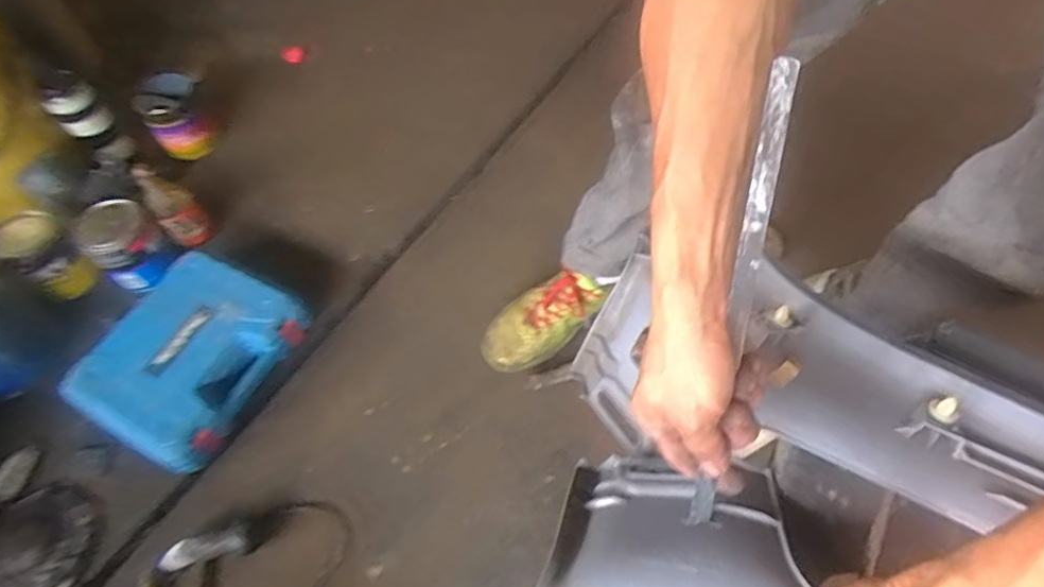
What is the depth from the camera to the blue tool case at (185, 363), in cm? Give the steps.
Opposite edges: (248, 272), (121, 444)
Actual span across the line of sight ≈ 31.7 cm
Apparent span = √((248 − 121)² + (444 − 272)²) = 214 px
Focal length ≈ 610 px
Distance = focal length × actual span ÷ apparent span = 610 × 31.7 ÷ 214 = 90.4 cm
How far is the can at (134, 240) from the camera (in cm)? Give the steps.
Opposite edges: (83, 210), (162, 278)
Actual span across the line of sight ≈ 17.0 cm
Apparent span = √((162 − 83)² + (278 − 210)²) = 104 px
Distance = focal length × actual span ÷ apparent span = 610 × 17.0 ÷ 104 = 99.7 cm
